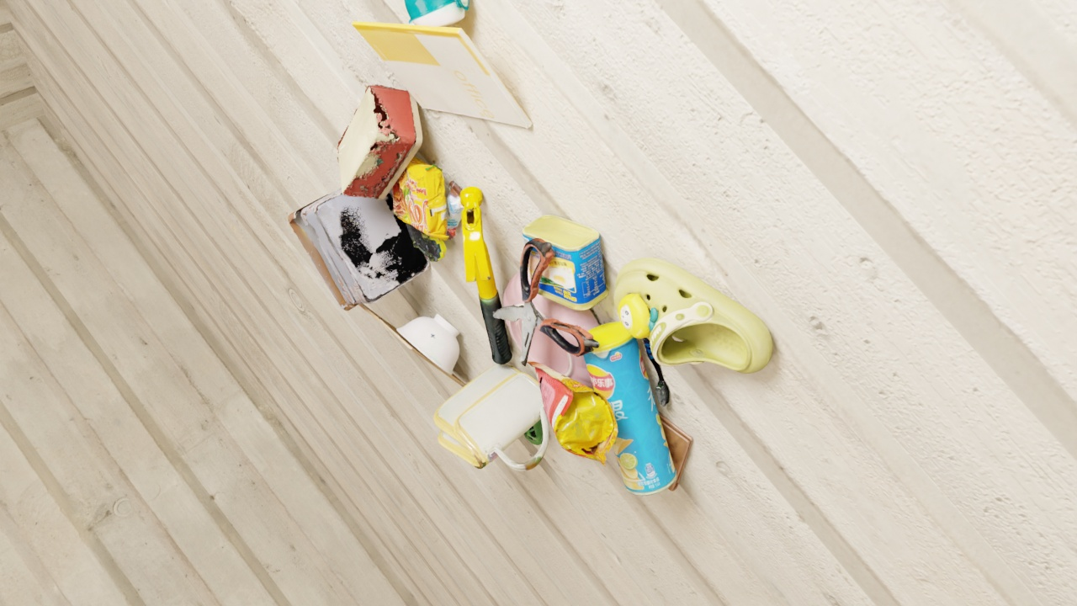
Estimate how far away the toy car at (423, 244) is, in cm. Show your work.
Endpoints: (407, 229), (446, 249)
True span ≈ 6.6 cm
Span in pixels = √((446 - 407)² + (249 - 229)²) = 44 px
Focal length ≈ 770 px
Distance = focal length · true span / span in pixels = 770 · 6.6 / 44 = 115.5 cm
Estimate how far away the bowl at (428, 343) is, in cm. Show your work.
Endpoints: (398, 327), (453, 373)
True span ≈ 11.8 cm
Span in pixels = √((453 - 398)² + (373 - 327)²) = 72 px
Distance = focal length · true span / span in pixels = 770 · 11.8 / 72 = 126.2 cm
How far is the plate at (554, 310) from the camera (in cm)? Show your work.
Endpoints: (504, 290), (599, 325)
True span ≈ 13.7 cm
Span in pixels = √((599 - 504)² + (325 - 290)²) = 101 px
Distance = focal length · true span / span in pixels = 770 · 13.7 / 101 = 104.4 cm
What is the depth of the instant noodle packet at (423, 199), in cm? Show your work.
Endpoints: (419, 159), (424, 234)
True span ≈ 10.4 cm
Span in pixels = √((424 - 419)² + (234 - 159)²) = 75 px
Distance = focal length · true span / span in pixels = 770 · 10.4 / 75 = 106.8 cm
